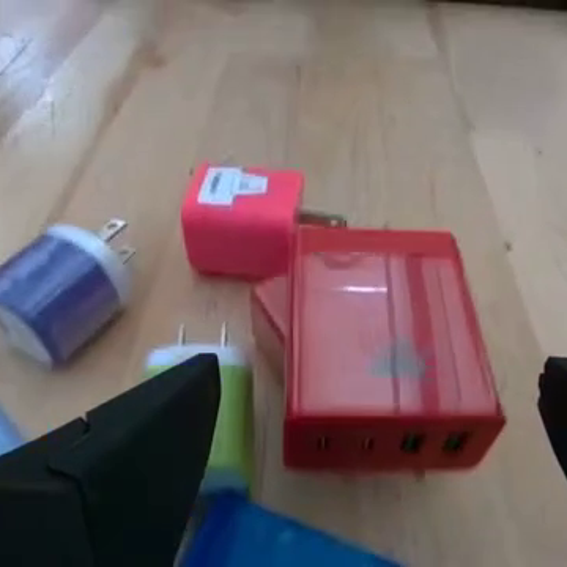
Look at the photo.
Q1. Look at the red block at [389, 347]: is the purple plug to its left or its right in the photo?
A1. left

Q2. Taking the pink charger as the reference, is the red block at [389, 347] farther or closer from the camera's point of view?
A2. closer

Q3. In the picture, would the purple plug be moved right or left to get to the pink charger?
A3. right

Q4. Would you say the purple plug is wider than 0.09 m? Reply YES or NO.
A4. NO

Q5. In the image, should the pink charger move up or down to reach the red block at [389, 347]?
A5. down

